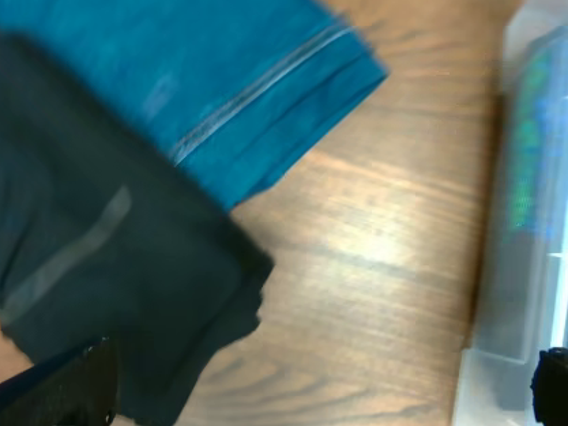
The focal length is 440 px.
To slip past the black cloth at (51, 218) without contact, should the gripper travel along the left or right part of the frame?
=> right
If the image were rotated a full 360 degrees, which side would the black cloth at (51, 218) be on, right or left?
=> left
